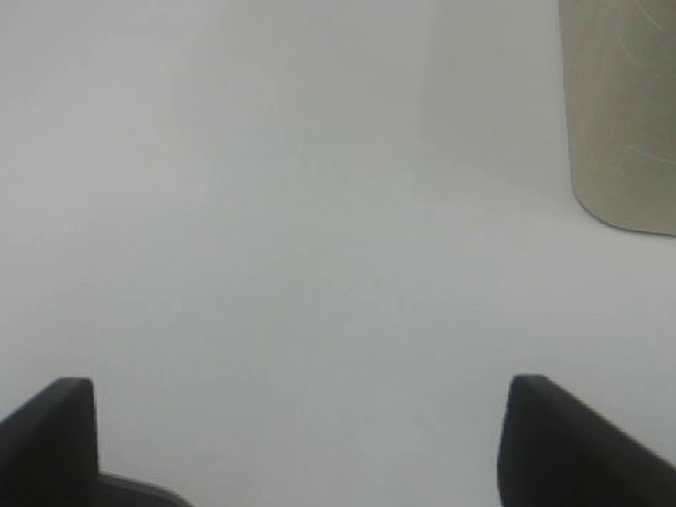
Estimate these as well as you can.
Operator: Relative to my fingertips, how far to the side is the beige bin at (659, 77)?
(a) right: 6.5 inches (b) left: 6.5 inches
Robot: a
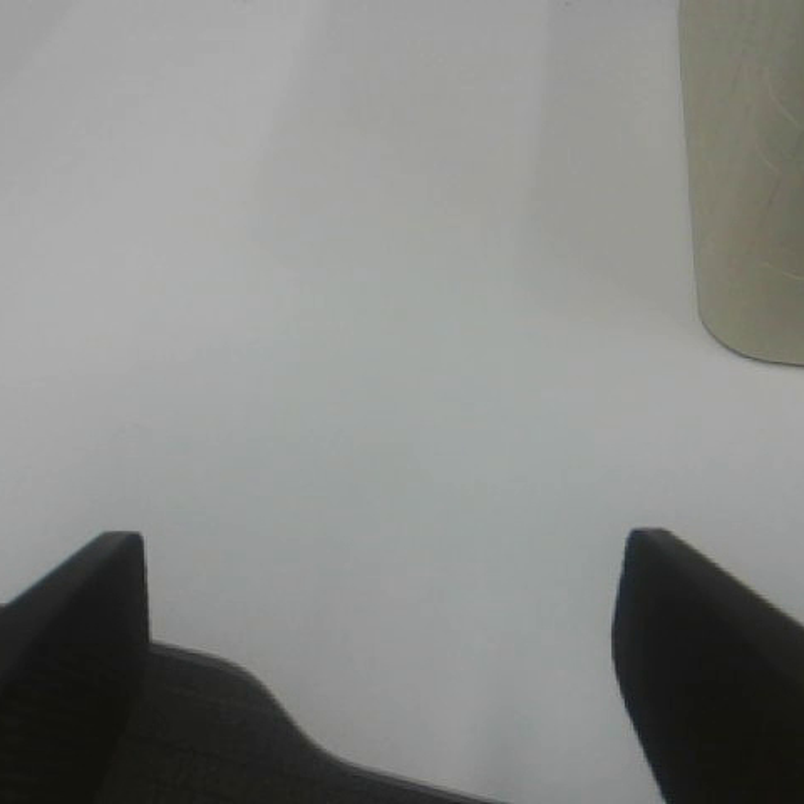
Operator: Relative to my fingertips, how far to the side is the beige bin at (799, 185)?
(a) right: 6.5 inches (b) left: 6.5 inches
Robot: a
